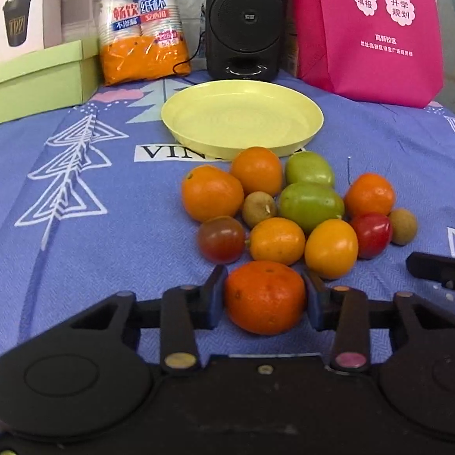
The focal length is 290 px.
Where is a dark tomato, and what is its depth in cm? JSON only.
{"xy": [221, 239], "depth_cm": 16.8}
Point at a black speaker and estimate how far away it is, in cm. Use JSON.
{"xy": [248, 14], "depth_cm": 37.4}
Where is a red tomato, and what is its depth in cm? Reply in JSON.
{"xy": [371, 234], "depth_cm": 17.4}
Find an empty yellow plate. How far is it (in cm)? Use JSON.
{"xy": [242, 117], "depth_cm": 33.7}
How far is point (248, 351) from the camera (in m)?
0.131
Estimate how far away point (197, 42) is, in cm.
49.0
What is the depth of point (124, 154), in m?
0.255
